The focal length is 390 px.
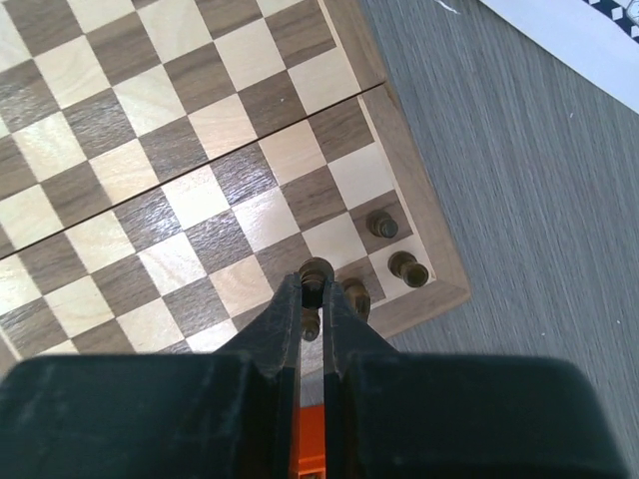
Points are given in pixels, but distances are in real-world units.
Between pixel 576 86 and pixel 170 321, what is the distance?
0.982 ft

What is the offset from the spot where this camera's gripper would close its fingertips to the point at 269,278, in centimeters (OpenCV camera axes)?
(-2.8, 0.6, 8.5)

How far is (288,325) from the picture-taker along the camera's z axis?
96 millimetres

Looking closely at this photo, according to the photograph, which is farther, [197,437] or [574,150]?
[574,150]

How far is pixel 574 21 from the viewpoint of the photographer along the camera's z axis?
0.24 meters

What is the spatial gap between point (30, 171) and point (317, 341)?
191 millimetres

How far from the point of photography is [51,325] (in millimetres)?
229

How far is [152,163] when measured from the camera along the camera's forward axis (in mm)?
219

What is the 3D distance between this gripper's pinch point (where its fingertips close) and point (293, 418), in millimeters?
70

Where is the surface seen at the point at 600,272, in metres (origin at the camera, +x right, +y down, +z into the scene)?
(0.199, 0.024, 0.276)

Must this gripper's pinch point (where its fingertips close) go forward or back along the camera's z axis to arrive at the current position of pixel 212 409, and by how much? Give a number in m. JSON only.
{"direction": "back", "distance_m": 0.111}

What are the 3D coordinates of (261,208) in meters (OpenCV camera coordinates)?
(-0.035, -0.018, 0.227)

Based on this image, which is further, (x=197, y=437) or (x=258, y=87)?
(x=258, y=87)

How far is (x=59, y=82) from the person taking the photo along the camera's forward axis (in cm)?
20.9

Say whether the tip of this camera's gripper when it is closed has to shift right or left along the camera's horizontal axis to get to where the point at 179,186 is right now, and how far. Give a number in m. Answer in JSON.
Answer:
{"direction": "left", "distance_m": 0.078}

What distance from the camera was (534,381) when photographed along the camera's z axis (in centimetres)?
3.3

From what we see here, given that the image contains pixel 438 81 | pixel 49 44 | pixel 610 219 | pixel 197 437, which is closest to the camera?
pixel 197 437

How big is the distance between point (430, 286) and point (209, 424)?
8.67 inches

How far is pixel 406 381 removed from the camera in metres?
0.03

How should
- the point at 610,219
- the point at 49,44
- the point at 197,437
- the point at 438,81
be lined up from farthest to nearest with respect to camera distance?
the point at 610,219, the point at 438,81, the point at 49,44, the point at 197,437

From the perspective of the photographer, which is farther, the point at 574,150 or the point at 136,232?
the point at 574,150

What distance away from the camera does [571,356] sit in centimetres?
28.5

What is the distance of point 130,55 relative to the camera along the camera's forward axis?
210mm

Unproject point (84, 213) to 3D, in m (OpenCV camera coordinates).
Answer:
(-0.135, -0.015, 0.220)

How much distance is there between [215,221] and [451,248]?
5.63 inches

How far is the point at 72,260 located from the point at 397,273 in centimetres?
18.8

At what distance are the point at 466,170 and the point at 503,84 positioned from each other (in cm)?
5.9
